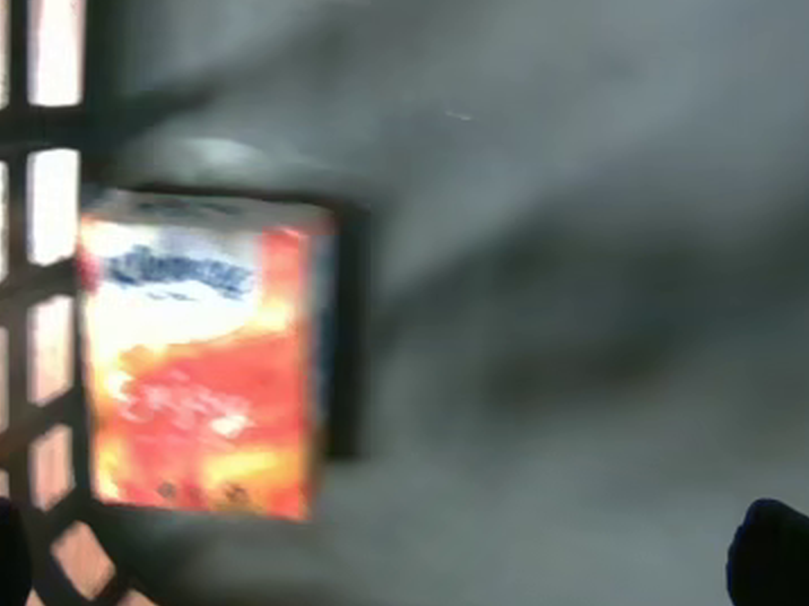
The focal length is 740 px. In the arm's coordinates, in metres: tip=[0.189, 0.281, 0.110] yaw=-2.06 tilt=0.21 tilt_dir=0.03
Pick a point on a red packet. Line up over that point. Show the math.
Red packet: pixel (197, 265)
Where the gripper would land: (413, 316)
Gap right in the image ≈ -0.044 m
Gap up in the image ≈ 0.019 m
Image right, in the arm's axes = (cos(yaw), sin(yaw)) = (cos(-2.06), sin(-2.06)) = (-0.470, -0.883)
Image up, in the arm's axes = (-sin(yaw), cos(yaw)) = (0.883, -0.470)
Move = gap right · image right + gap up · image up = -0.044 · (-0.470, -0.883) + 0.019 · (0.883, -0.470) = (0.037, 0.030) m
New position = tip + move = (0.189, 0.281) + (0.037, 0.030) = (0.226, 0.311) m
Length of the move = √(0.037² + 0.030²) = 0.048 m
Lined up to begin with (within 0.02 m)? 0.048 ≥ 0.02, so no
